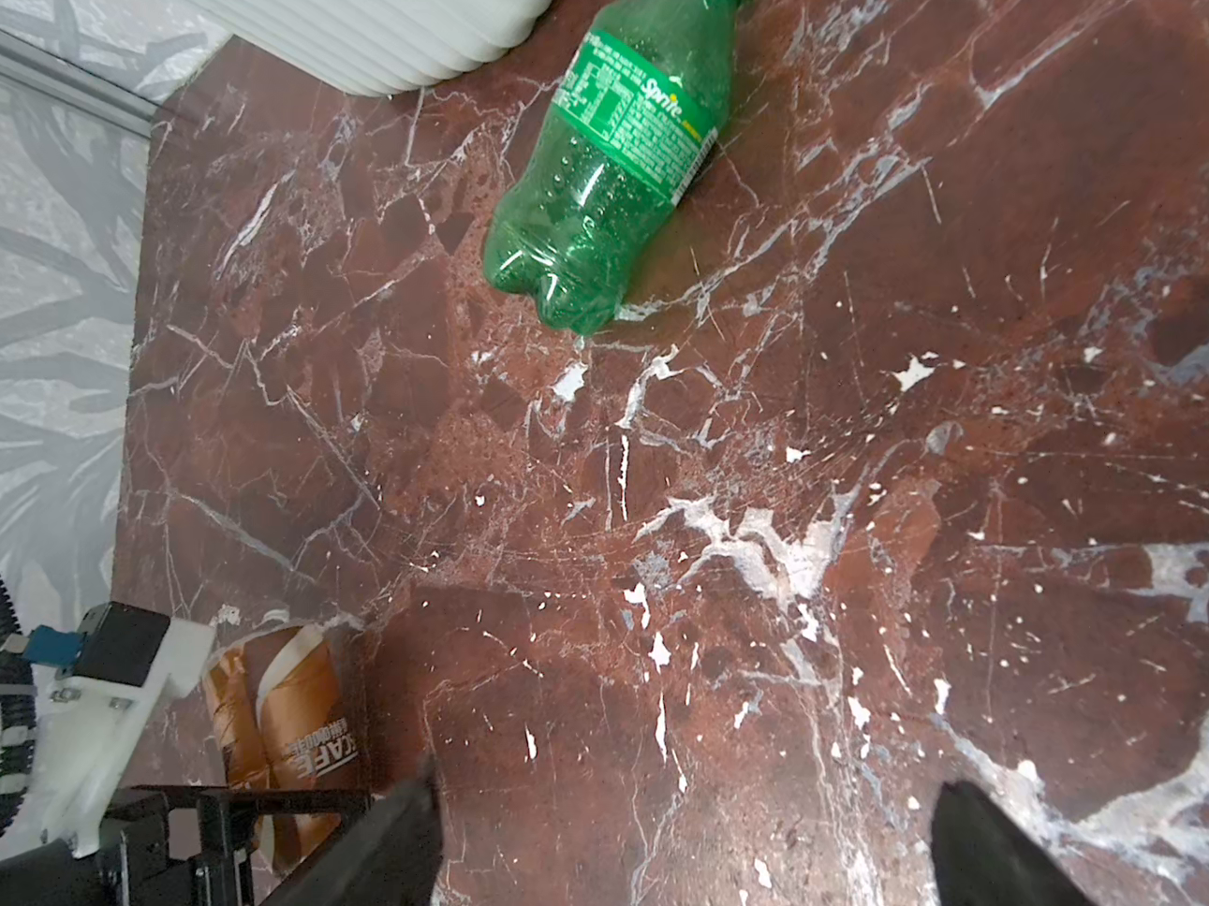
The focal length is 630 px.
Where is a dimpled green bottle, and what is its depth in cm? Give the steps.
Location: (641, 102)
Endpoints: (567, 73), (710, 147)
Size in the image = sqrt((710 - 567)^2 + (147 - 73)^2) = 161 px
True size ≈ 5.9 cm
Distance = focal length * true size / size in the image = 630 * 5.9 / 161 = 23.1 cm
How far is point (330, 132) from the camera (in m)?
0.449
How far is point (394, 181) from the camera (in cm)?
39.9
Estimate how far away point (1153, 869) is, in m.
0.172
